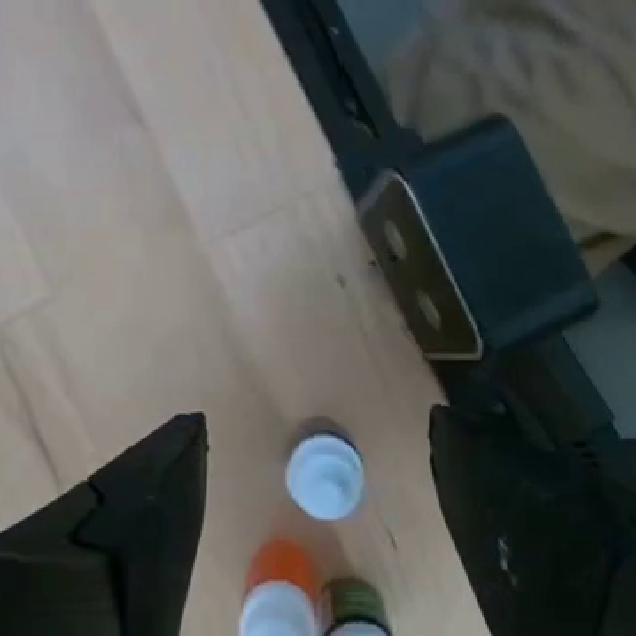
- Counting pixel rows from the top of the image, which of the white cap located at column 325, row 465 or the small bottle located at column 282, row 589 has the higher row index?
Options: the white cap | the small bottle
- the small bottle
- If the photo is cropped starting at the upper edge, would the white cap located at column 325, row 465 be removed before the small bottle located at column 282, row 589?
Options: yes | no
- yes
